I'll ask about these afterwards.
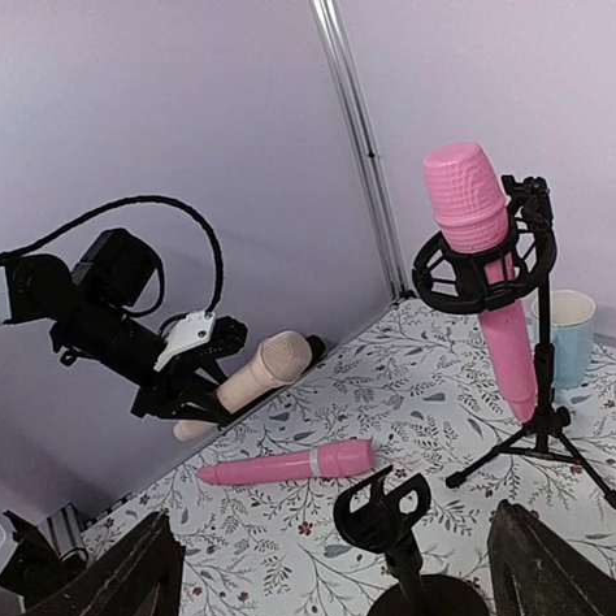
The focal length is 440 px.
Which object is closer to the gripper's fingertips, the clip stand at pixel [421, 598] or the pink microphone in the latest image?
clip stand
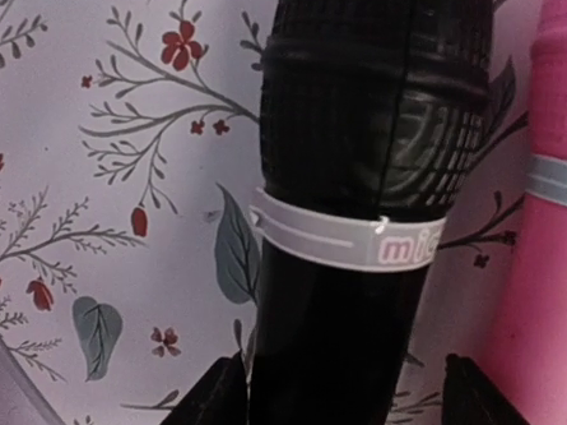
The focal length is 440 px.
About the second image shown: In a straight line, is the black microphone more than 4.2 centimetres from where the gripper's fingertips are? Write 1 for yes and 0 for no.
1
